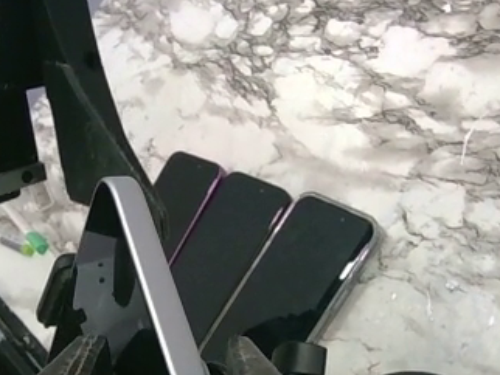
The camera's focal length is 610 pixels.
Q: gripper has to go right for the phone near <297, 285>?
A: yes
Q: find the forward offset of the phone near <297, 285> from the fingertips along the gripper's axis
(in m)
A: approximately 0.177 m
